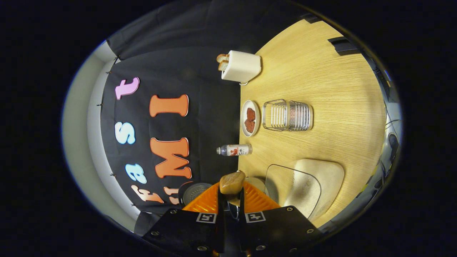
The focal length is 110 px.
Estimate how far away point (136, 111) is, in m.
0.632
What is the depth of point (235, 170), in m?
0.897
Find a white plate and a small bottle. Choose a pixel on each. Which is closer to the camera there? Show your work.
White plate: pixel (243, 118), depth ≈ 68.7 cm
Small bottle: pixel (229, 150), depth ≈ 57.3 cm
Compare the depths: 57.3 < 68.7
Closer: small bottle
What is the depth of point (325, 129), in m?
0.195
